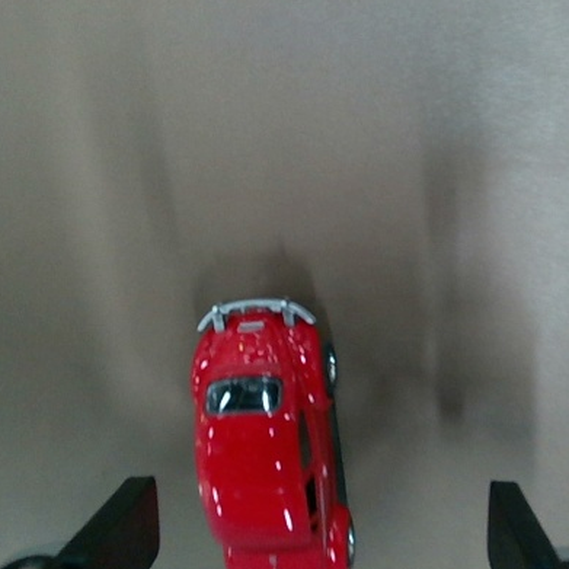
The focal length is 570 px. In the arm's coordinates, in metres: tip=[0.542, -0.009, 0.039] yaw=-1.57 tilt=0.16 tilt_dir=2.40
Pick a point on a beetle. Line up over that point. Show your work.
Beetle: pixel (269, 453)
Spot straight below the gripper: (347, 427)
Gap right in the image ≈ -0.019 m
Gap up in the image ≈ 0.009 m (as if seen from straight overhead; perspective puts the point's pixel below the landing spot)
Image right, in the arm's axes = (cos(yaw), sin(yaw)) = (cos(-1.57), sin(-1.57)) = (0.001, -1.000)
Image up, in the arm's axes = (-sin(yaw), cos(yaw)) = (1.000, 0.001)
Move = gap right × image right + gap up × image up = -0.019 × (0.001, -1.000) + 0.009 × (1.000, 0.001) = (0.009, 0.019) m
New position = tip + move = (0.542, -0.009) + (0.009, 0.019) = (0.551, 0.010) m
Distance to move = √(0.009² + 0.019²) = 0.021 m
Already lined up (within 0.02 m)? 0.021 ≥ 0.02, so no
